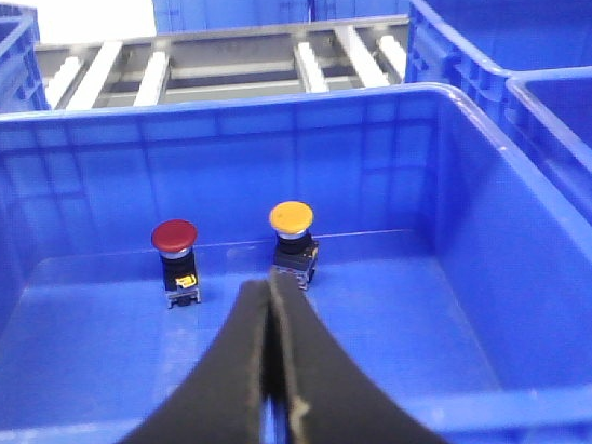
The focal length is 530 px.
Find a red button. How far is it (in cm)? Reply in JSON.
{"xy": [174, 236], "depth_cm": 44.7}
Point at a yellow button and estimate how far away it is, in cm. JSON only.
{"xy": [292, 216], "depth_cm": 45.4}
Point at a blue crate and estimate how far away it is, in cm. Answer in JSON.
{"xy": [256, 0], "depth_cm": 139.2}
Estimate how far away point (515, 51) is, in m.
0.774
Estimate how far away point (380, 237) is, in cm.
53.7
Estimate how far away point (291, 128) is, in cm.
47.6
